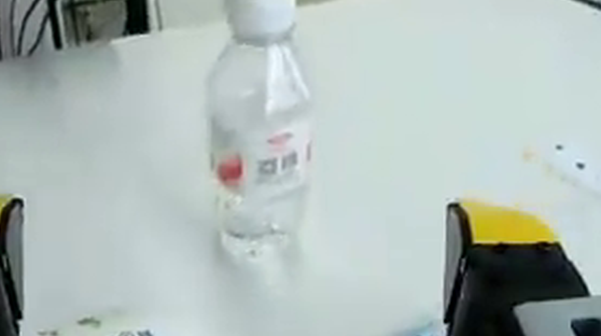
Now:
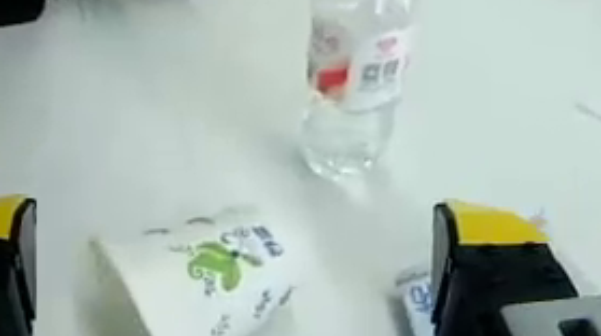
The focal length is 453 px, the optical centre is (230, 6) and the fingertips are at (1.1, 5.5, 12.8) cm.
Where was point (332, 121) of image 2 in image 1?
[242, 205]
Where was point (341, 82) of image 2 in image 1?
[237, 177]
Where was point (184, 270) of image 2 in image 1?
out of view
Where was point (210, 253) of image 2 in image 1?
out of view
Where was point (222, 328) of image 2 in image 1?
out of view
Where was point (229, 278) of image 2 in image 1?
out of view
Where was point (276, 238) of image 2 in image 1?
out of view
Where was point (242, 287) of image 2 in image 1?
out of view
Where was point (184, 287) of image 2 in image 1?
out of view
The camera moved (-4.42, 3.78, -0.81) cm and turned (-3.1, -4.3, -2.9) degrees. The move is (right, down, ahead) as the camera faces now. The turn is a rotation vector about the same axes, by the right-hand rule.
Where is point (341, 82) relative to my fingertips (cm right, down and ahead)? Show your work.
Match in image 1: (237, 177)
Lens distortion: small
Without the rotation = (237, 177) rotated by (3.1, 4.3, 2.9) degrees = (263, 151)
Shift in x = 263 - 341 = -78 px
Pixels from centre = 263 - 230 = 33 px
Depth = (focal length * move right - pixels from centre * move ahead) / shift = (453 * (-4.42) - 33 * (-0.81)) / (-78) = (-2002.26 - (-26.73)) / (-78) = -1975.53 / (-78) = 25.3 cm
Right of the camera: about 6.4 cm
Down from the camera: about 4.4 cm
Offset = (right, down, depth) - fingertips = (6.4, 4.4, 25.3) - (1.1, 5.5, 12.8) = (5.3, -1.1, 12.5) cm
Between the fingers? no
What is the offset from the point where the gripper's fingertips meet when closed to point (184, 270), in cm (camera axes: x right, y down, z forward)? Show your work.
Match in image 1: out of view, so can't triangulate
Depth: about 14.8 cm
Right of the camera: about -1.7 cm
Down from the camera: about 9.9 cm
Offset = (right, down, depth) - fingertips = (-1.7, 9.9, 14.8) - (1.1, 5.5, 12.8) = (-2.8, 4.4, 2.0) cm
Between the fingers? no
